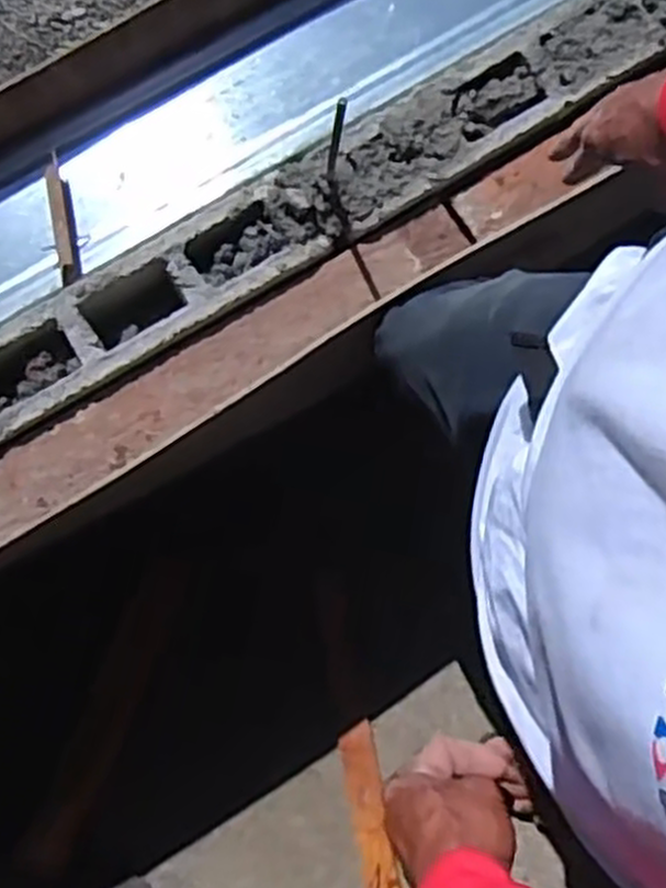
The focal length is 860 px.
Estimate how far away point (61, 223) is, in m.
0.813
